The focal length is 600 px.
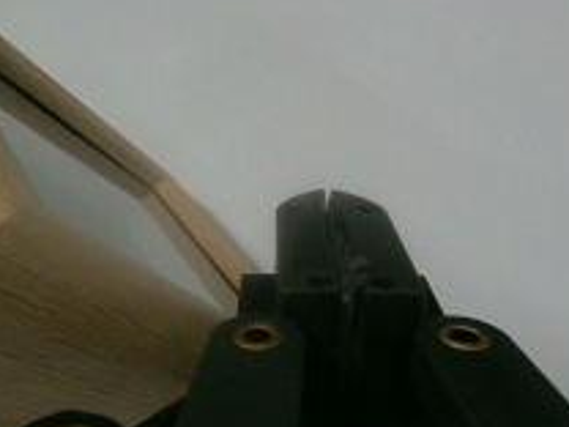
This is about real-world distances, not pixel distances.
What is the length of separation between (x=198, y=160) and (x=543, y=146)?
12.6cm

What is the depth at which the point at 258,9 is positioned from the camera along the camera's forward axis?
0.306 m

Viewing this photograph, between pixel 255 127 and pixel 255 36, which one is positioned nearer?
pixel 255 127

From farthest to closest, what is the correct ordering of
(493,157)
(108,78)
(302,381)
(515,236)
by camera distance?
(108,78) > (493,157) > (515,236) > (302,381)

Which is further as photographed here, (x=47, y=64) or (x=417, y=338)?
(x=47, y=64)

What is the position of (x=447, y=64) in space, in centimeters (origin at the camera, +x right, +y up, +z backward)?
(6.8, 6.2, -25.1)

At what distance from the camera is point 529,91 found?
0.232m

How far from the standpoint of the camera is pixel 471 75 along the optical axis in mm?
244

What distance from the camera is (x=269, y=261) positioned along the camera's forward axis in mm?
193

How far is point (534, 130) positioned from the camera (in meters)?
0.218

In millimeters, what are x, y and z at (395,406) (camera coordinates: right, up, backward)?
(15, -26, -81)

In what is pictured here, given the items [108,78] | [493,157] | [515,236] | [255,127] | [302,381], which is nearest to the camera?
[302,381]

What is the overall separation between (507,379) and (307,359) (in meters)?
0.026

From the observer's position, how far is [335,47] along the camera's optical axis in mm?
271

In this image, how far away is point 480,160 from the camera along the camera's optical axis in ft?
0.692

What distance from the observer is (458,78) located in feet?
0.801

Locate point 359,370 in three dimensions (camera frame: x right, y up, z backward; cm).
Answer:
(1.0, -2.1, -8.0)

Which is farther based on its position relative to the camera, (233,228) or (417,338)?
(233,228)

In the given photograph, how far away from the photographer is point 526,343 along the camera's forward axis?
162 millimetres

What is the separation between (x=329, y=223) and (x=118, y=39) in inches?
9.58

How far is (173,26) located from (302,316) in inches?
10.23

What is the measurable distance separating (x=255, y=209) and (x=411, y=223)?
54 millimetres
